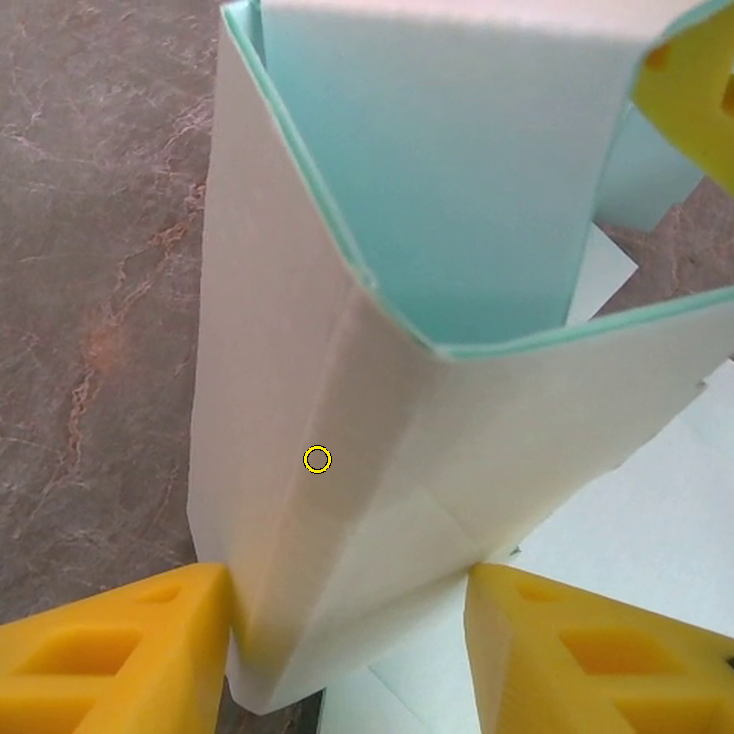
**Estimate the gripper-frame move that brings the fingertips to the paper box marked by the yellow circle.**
left 0.3 cm, then up 3.9 cm, then back 2.2 cm

